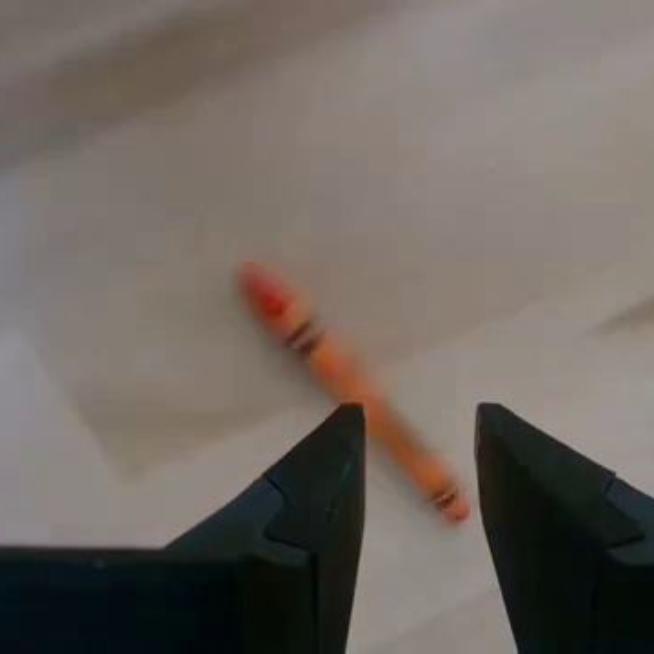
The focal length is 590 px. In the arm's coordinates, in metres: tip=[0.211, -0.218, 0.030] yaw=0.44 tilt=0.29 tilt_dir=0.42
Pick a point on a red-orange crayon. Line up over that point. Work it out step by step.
Red-orange crayon: pixel (278, 306)
Spot straight below the gripper: (366, 353)
Offset right in the picture ~ -0.022 m
Offset up in the picture ~ 0.015 m
Picture right, in the arm's axes = (cos(yaw), sin(yaw)) = (cos(0.44), sin(0.44)) = (0.905, 0.426)
Picture up, in the arm's axes = (-sin(yaw), cos(yaw)) = (-0.426, 0.905)
Move = offset right * picture right + offset up * picture up = -0.022 * (0.905, 0.426) + 0.015 * (-0.426, 0.905) = (-0.026, 0.004) m
Target = tip + move = (0.211, -0.218) + (-0.026, 0.004) = (0.185, -0.214) m
Distance to move = sqrt((-0.026)**2 + 0.004**2) = 0.026 m
Already lined up (within 0.02 m)? 0.026 >= 0.02, so no
